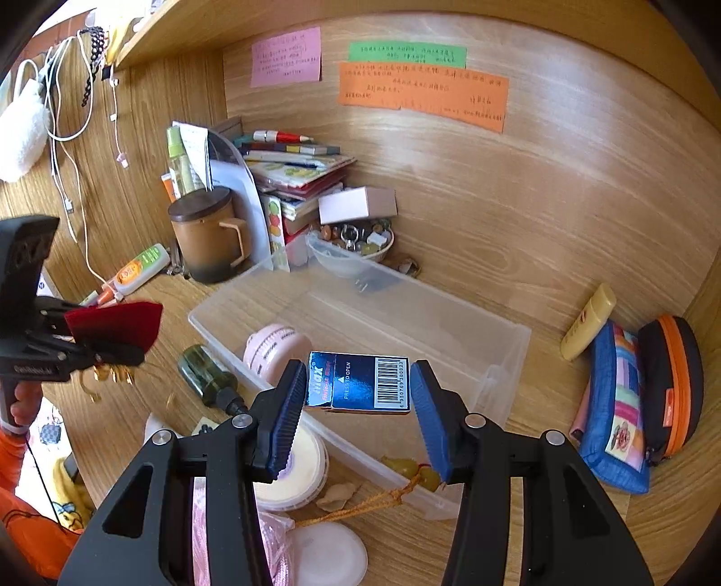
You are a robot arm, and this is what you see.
What's the z-distance of the brown mug at 205,235 from the camera (mm)? -> 300 mm
Estimate how far the yellow tube at 588,322 lies from the barcode at 391,383 in the physical scene. I need it in mm. -> 261 mm
What's the distance from my viewpoint to the trinket bowl at 356,244 (mm)? -> 324 mm
Has the barcode at 391,383 got more than 210 mm of space between it and the camera? Return a boolean. -> false
Which is farther from the spot the photo was taken from, the cream-lidded jar at 298,469 or the yellow tube at 588,322? -> the yellow tube
the depth at the dark green bottle at 207,374 (mm)? -> 212 mm
Which of the two, the pink round gadget at 273,345 or the spot at pixel 369,179, is further from the camera? -> the spot at pixel 369,179
Give me the depth of the spot at pixel 213,467. I need it in mm. -> 55 mm
